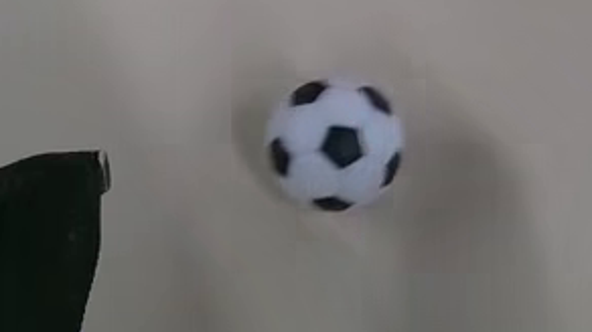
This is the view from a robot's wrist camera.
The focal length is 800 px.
the ball width across = 2 cm
camera-to-ball distance = 12 cm
